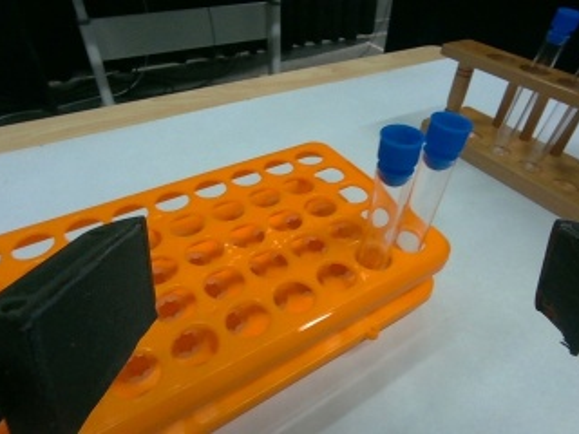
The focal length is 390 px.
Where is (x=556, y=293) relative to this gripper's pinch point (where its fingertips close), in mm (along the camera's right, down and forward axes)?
(42, 9, -33)

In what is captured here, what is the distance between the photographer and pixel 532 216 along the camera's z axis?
0.288m

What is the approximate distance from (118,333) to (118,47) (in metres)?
1.722

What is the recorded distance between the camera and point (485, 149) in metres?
0.332

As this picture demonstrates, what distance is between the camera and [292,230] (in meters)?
0.200

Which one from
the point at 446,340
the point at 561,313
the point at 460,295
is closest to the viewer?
the point at 561,313

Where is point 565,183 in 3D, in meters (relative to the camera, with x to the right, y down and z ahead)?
(0.218, -0.026, 0.298)

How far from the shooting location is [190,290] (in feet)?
0.562

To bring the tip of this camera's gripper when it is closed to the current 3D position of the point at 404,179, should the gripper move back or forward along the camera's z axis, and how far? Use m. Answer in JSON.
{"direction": "forward", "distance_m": 0.036}

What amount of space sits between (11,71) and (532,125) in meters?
1.674

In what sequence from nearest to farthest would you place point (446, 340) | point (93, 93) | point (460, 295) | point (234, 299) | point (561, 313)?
1. point (561, 313)
2. point (234, 299)
3. point (446, 340)
4. point (460, 295)
5. point (93, 93)

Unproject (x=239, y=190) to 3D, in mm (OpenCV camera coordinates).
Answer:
(-28, -15, 225)

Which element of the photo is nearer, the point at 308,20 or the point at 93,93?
the point at 93,93

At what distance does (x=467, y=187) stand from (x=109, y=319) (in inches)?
11.94

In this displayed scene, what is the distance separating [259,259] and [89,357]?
0.123 meters

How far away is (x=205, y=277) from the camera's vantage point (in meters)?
0.177

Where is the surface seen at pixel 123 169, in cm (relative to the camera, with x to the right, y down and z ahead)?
(-13.4, -3.9, 32.4)

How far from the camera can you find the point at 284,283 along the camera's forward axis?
6.88 inches

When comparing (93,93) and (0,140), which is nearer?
(0,140)

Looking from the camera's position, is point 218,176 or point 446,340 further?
point 218,176

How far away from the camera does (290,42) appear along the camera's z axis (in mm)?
2355

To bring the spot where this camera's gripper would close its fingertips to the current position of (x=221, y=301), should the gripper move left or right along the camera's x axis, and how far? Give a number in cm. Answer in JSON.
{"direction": "left", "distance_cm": 4.3}

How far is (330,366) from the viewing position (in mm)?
196

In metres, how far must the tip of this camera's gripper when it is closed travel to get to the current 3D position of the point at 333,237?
0.087

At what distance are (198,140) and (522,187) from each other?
0.914 feet

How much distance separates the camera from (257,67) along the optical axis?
2.143 metres

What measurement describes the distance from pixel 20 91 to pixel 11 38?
0.205 meters
